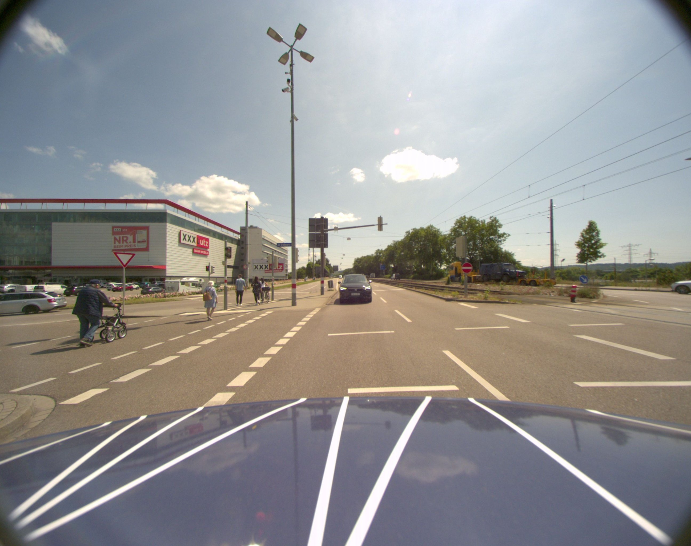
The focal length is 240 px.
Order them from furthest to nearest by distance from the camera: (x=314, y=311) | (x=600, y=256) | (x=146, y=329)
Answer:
(x=600, y=256), (x=314, y=311), (x=146, y=329)

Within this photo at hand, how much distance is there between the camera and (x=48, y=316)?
1465cm

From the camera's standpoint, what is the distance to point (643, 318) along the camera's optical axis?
7.96m

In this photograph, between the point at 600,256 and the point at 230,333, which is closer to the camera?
the point at 230,333

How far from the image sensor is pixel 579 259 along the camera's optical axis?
105 feet

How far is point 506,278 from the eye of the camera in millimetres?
33972

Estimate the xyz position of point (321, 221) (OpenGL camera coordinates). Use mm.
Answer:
(-2043, 4316, -19195)

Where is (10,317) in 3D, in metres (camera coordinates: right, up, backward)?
(-20.79, -2.58, -15.00)

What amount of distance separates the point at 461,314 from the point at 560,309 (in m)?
4.48

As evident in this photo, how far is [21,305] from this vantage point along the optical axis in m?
14.9

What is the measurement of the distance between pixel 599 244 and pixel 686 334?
34.6m

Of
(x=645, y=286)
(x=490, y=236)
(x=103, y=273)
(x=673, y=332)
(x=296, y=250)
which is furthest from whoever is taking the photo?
(x=103, y=273)

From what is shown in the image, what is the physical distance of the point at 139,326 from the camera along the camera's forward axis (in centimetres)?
942

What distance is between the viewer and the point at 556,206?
1381 inches

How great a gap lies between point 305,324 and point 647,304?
16.3m

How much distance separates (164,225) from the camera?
7776cm

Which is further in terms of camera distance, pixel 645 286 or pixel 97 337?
pixel 645 286

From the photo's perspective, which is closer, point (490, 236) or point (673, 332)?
point (673, 332)

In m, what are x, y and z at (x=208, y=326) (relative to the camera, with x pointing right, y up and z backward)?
(-5.08, -1.85, -8.91)

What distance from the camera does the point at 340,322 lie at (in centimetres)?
847

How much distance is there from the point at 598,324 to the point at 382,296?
40.0ft

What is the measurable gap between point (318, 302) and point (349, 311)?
4.79 m

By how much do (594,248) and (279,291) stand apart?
39484mm
